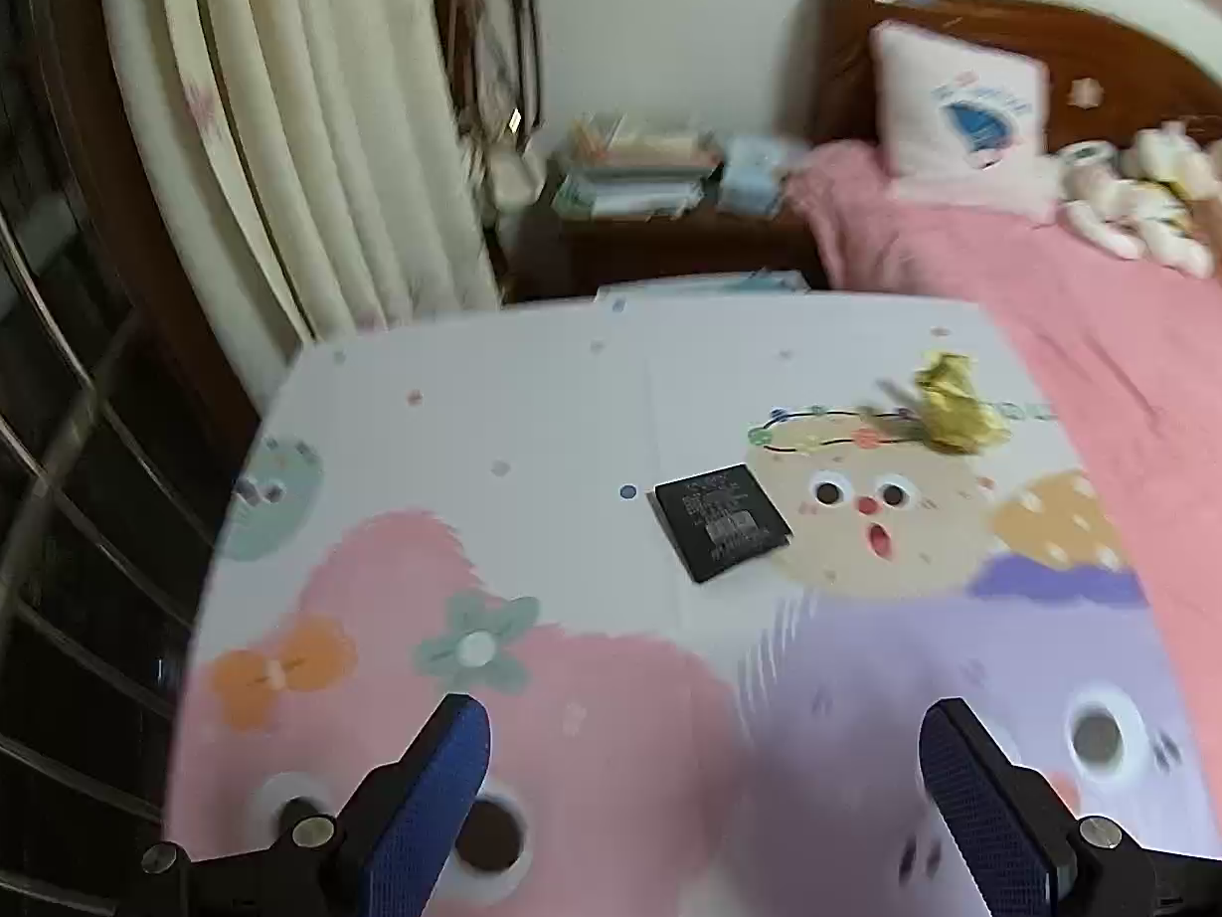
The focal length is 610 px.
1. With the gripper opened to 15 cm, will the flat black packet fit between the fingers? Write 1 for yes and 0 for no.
1
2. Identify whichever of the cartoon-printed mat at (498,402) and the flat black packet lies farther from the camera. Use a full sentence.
Measured from the camera, the farther of the cartoon-printed mat and the flat black packet is the cartoon-printed mat.
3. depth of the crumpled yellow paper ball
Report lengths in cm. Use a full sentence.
The crumpled yellow paper ball lies at roughly 40.6 cm from the camera.
